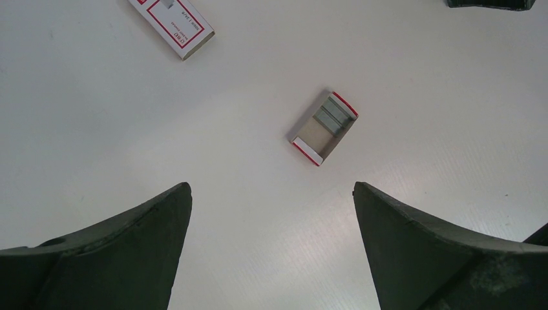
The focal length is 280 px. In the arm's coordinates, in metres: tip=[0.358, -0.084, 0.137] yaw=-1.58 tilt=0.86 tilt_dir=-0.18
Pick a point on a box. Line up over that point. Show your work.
Box: at (172, 15)
Where the gripper would land: (249, 170)
Gap right in the image ≈ -0.067 m
Gap up in the image ≈ 0.136 m
Image right, in the arm's axes = (cos(yaw), sin(yaw)) = (cos(-1.58), sin(-1.58)) = (-0.009, -1.000)
Image up, in the arm's axes = (-sin(yaw), cos(yaw)) = (1.000, -0.009)
Move = gap right × image right + gap up × image up = -0.067 × (-0.009, -1.000) + 0.136 × (1.000, -0.009) = (0.137, 0.066) m
New position = tip + move = (0.358, -0.084) + (0.137, 0.066) = (0.495, -0.018) m
Length of the move = √(0.137² + 0.066²) = 0.152 m
Lined up before the move (within 0.02 m)? 0.152 ≥ 0.02, so no
